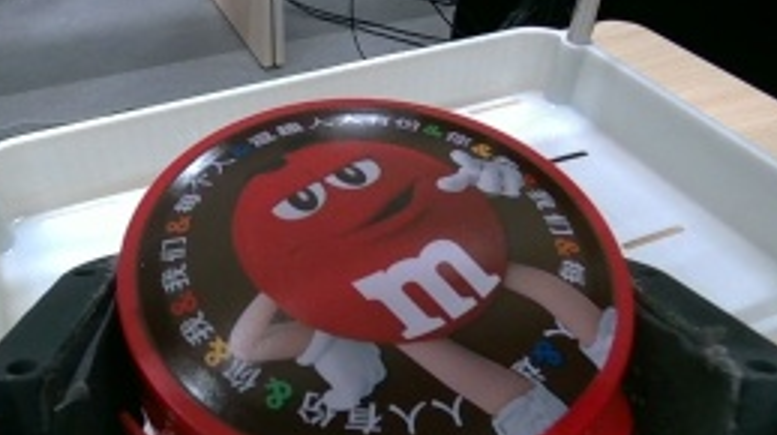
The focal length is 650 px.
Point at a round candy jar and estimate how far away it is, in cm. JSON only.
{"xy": [376, 301], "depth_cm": 7.8}
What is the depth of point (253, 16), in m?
1.712
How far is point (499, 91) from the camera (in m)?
0.367
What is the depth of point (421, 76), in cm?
34.2
